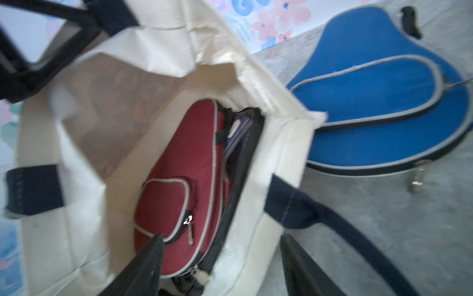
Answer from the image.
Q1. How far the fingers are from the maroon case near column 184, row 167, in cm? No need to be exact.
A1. 20 cm.

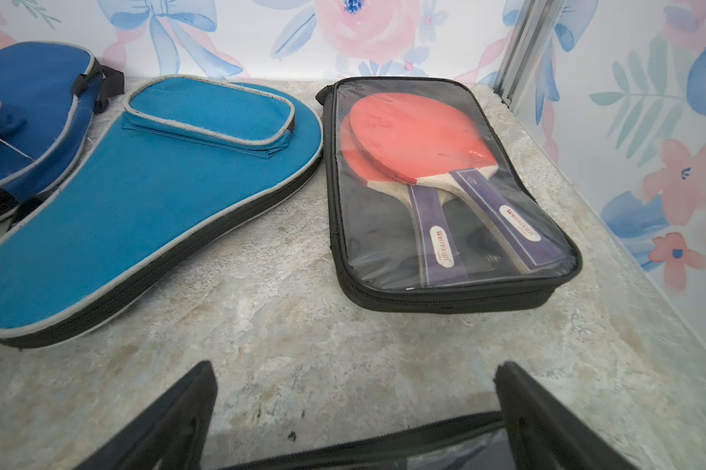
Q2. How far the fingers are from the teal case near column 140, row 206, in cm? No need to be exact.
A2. 21 cm.

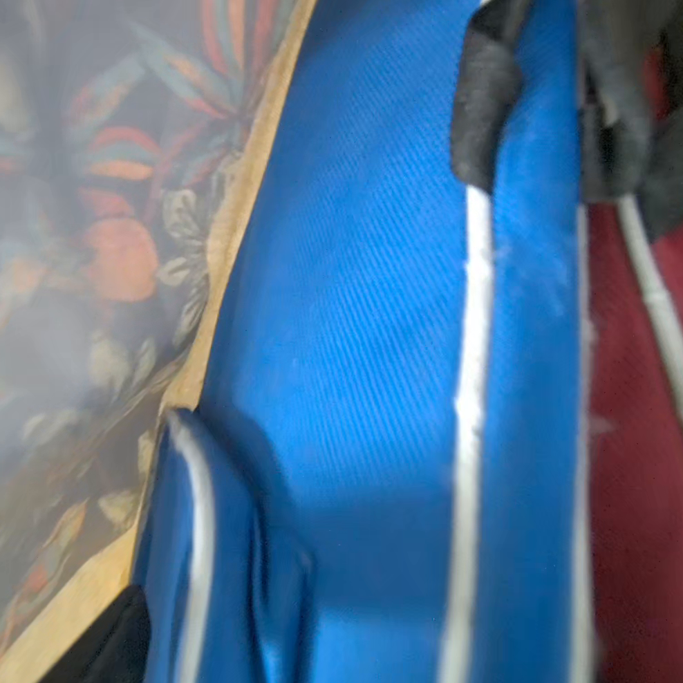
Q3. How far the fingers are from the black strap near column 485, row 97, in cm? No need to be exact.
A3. 10 cm.

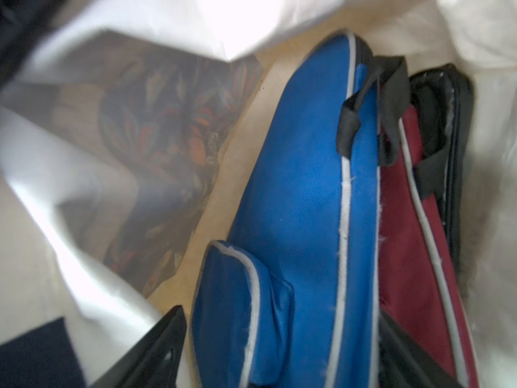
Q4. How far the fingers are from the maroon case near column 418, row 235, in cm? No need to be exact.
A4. 8 cm.

